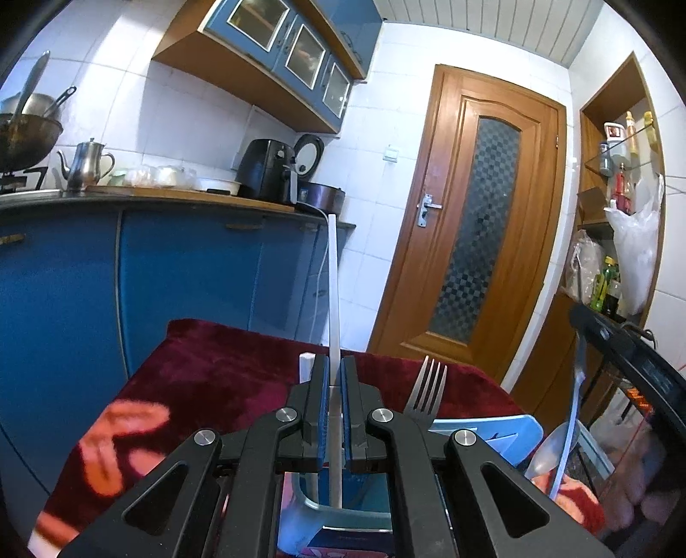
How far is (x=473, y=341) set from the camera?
4.358 feet

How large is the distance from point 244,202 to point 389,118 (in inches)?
44.96

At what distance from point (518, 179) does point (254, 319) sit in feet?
4.768

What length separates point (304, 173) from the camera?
1.402 meters

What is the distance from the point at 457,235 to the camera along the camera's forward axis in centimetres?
126.4

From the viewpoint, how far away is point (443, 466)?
0.063 meters

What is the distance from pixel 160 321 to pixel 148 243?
187 mm

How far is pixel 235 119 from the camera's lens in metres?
1.003

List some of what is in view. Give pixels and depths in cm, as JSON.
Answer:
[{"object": "black appliance", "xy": [266, 172], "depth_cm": 96.4}]

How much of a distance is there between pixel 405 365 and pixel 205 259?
515 millimetres

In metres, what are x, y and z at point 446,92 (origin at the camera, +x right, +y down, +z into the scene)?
(0.627, -1.156, 1.094)

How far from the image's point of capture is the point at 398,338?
1.467 metres

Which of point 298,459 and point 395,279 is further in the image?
point 395,279

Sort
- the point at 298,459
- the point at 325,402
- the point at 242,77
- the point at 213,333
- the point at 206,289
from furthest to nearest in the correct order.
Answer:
the point at 242,77, the point at 206,289, the point at 213,333, the point at 325,402, the point at 298,459

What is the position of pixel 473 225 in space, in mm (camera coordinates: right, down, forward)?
(712, -360, 1226)

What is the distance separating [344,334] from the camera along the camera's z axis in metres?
1.611

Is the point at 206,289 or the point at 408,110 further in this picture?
the point at 408,110

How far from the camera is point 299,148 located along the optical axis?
1.230m
